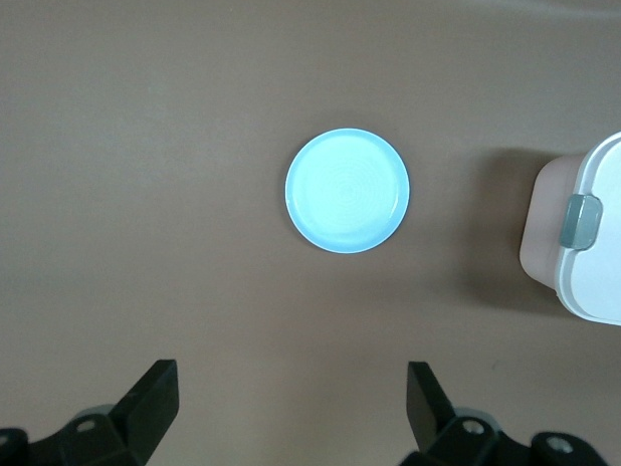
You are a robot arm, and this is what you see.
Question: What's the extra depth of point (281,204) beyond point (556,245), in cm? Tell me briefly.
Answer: Point (281,204) sits 10cm further back.

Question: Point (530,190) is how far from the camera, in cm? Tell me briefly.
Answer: I'd estimate 61cm.

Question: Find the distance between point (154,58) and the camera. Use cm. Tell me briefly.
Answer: It's roughly 57cm from the lens.

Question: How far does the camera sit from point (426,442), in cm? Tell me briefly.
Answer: Somewhere near 12cm.

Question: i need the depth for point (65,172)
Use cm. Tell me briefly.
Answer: Roughly 59cm from the viewpoint.

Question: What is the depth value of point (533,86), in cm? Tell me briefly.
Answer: It's 59cm away.

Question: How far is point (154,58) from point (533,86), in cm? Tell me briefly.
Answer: The distance is about 57cm.

